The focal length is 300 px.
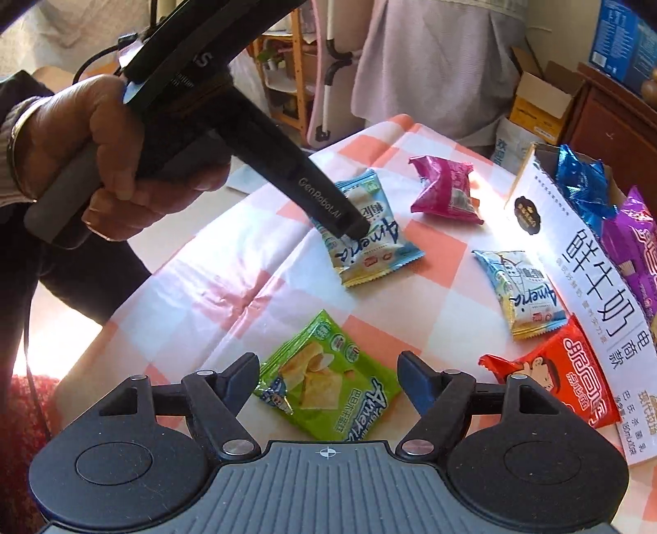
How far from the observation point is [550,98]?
426mm

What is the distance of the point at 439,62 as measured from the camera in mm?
496

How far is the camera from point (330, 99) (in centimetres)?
74.4

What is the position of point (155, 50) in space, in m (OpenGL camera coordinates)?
(-0.066, 0.088, -0.076)

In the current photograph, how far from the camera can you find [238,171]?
829 mm

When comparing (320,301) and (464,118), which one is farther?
(464,118)

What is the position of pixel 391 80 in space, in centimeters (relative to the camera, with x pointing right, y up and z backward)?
(13.8, 45.4, -56.8)

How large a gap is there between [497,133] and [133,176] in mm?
770

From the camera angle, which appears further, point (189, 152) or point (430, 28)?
point (430, 28)

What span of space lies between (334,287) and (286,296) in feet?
0.119

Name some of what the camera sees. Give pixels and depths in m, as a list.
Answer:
- green foil chip packet [329, 378]: 0.167 m

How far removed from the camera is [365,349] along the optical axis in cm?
19.6

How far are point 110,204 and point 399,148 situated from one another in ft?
1.024

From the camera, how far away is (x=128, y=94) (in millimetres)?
89

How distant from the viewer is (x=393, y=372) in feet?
0.587

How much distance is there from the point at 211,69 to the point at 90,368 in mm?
233

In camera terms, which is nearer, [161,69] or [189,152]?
[161,69]

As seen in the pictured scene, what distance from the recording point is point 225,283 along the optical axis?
0.232 m
